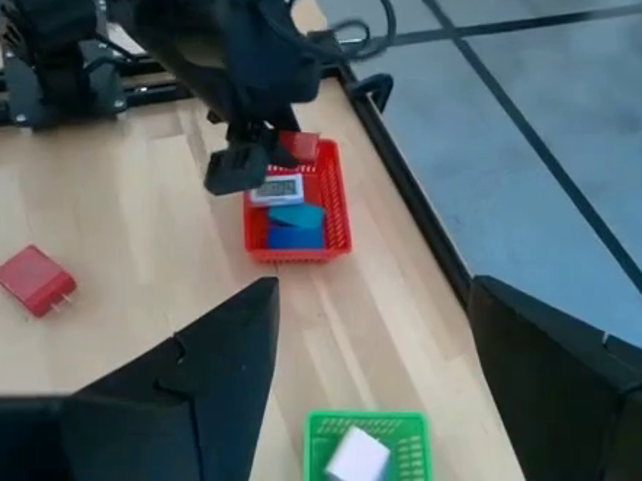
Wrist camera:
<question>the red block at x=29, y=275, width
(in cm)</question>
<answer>5.9</answer>
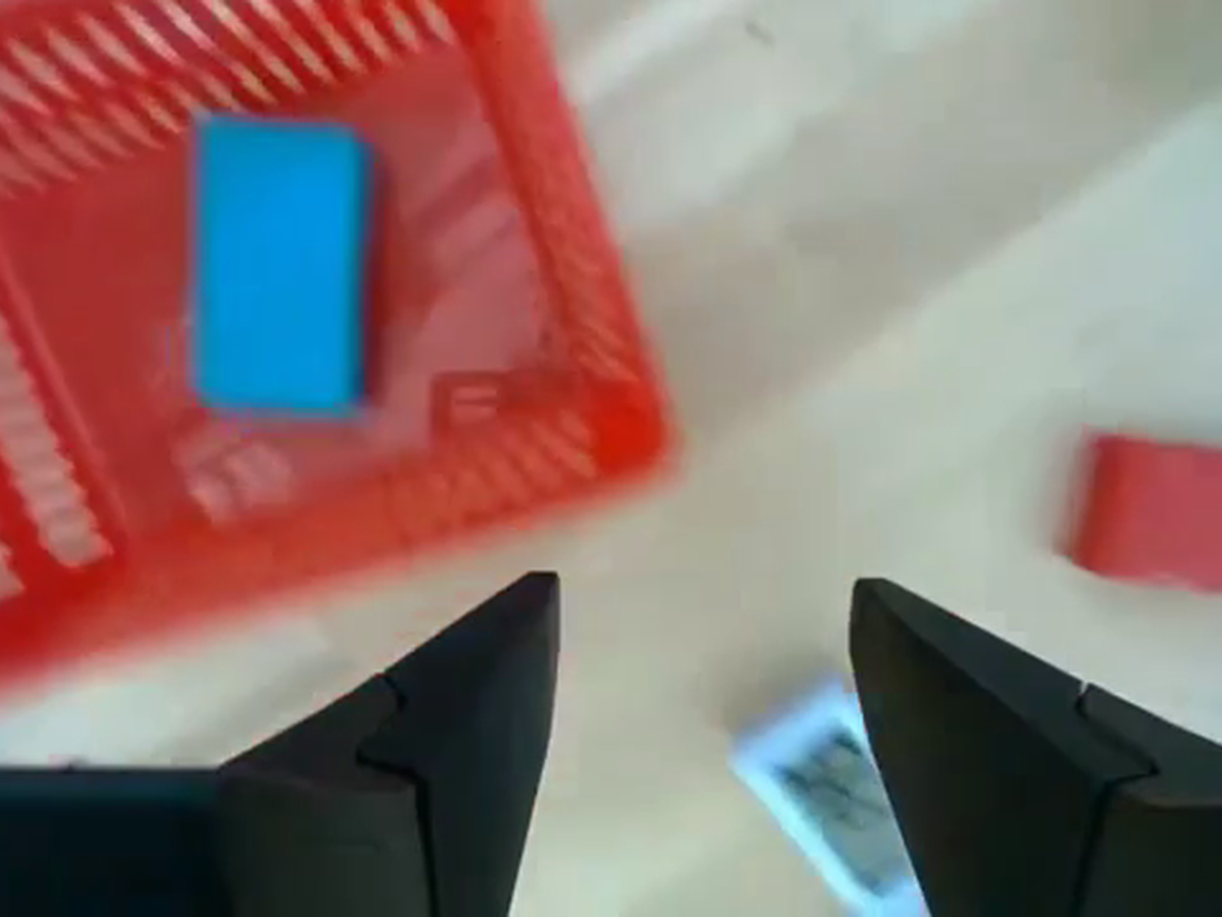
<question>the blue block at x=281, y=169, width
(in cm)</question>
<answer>3.6</answer>
